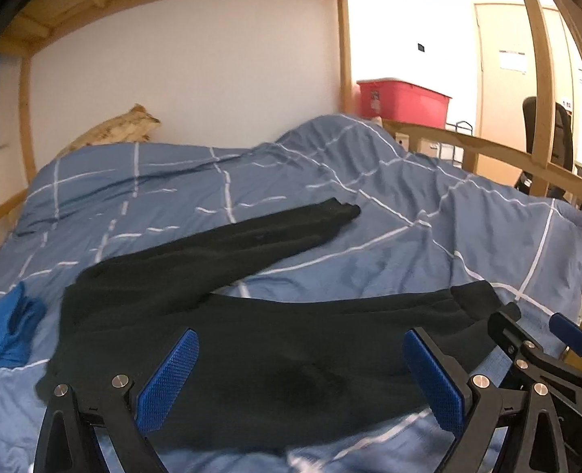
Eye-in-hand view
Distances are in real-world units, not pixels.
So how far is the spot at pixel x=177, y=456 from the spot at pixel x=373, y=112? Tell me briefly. Looks like 152.6 centimeters.
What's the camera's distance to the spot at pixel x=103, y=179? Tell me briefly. I'd estimate 68.8 centimeters.
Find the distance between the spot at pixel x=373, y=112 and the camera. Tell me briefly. Maybe 124.1 centimeters.
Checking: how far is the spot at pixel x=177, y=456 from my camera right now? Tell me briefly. Around 12.0 centimeters.
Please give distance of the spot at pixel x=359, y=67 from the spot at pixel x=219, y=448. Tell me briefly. Approximately 169.8 centimeters.
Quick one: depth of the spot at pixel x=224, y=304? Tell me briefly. Looks like 28.6 centimeters.
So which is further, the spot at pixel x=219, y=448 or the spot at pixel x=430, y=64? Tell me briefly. Farther: the spot at pixel x=430, y=64
